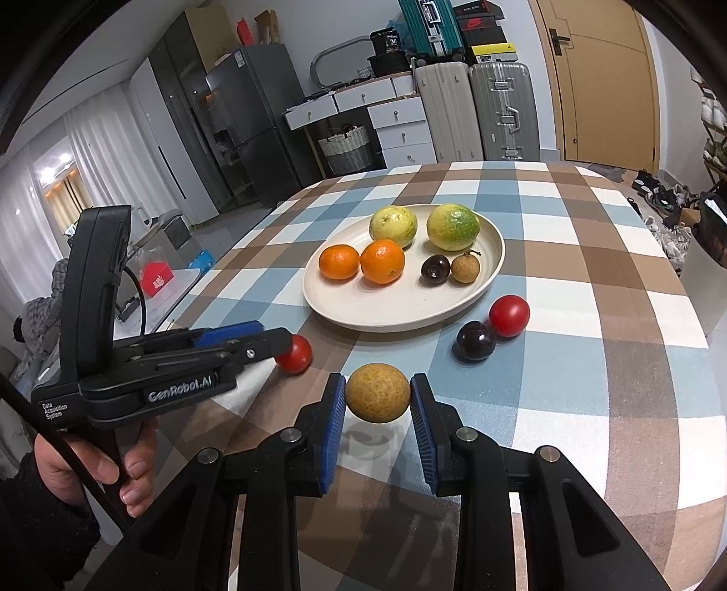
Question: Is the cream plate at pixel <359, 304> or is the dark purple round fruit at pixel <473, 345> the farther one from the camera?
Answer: the cream plate

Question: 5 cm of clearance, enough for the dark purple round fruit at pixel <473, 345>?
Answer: yes

